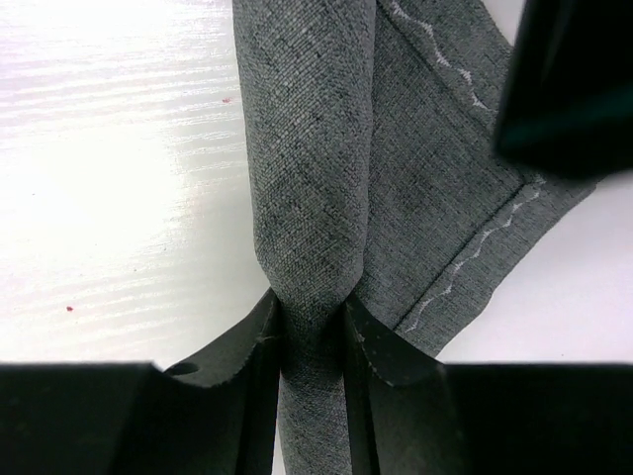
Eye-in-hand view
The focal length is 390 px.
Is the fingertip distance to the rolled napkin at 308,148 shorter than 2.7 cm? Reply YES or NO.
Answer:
NO
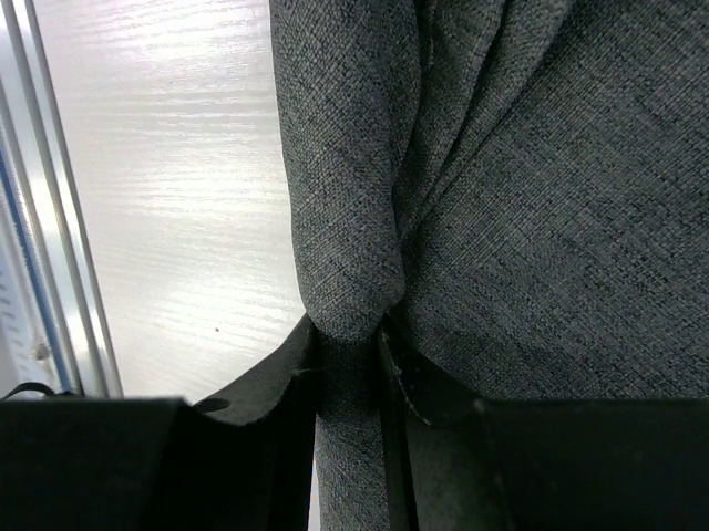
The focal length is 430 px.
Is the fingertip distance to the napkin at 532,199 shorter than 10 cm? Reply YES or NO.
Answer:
YES
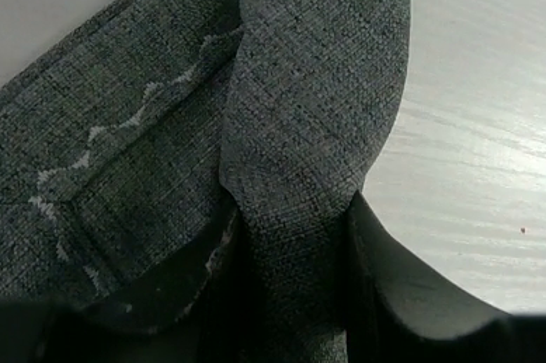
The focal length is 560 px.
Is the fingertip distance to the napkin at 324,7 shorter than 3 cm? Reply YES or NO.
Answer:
NO
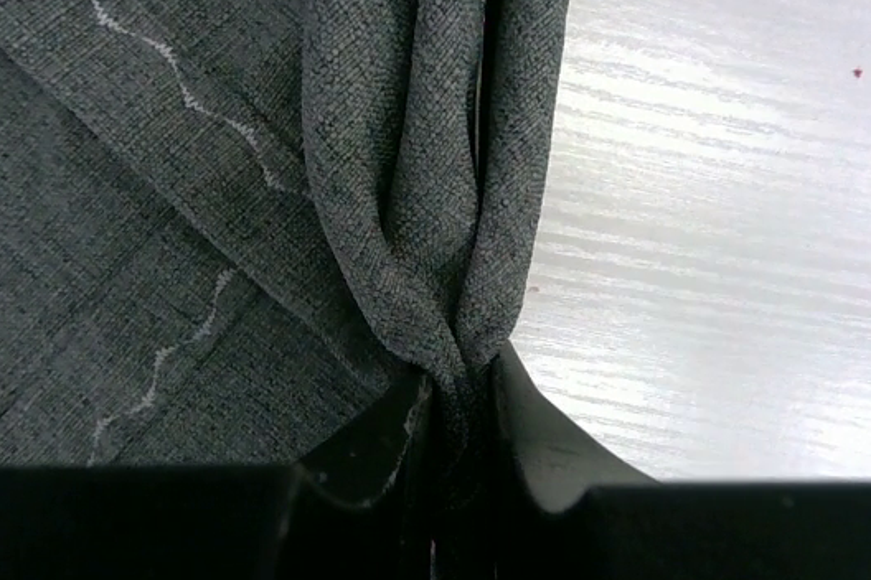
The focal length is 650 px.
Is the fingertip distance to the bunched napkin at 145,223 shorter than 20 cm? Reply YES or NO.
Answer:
YES
